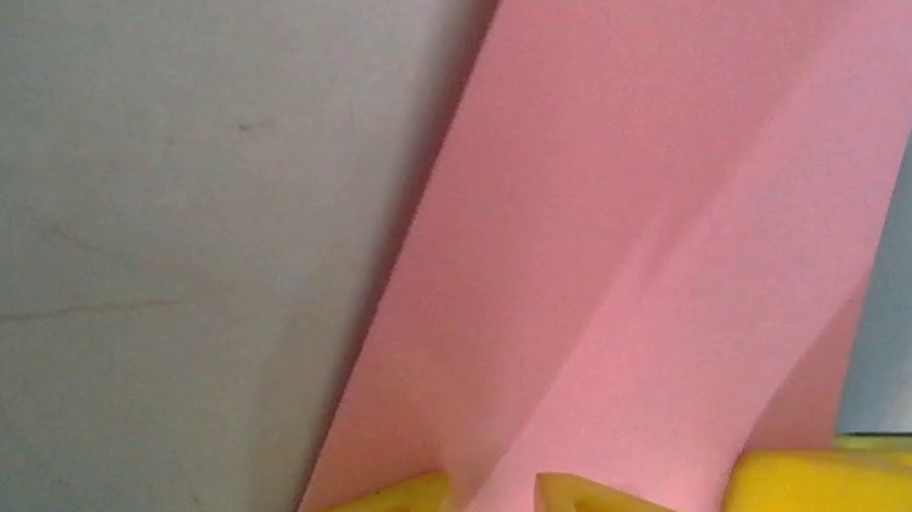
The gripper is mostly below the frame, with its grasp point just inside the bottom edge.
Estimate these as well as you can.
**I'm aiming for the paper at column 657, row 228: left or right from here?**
Right.

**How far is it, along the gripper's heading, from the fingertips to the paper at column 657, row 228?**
0.028 meters.

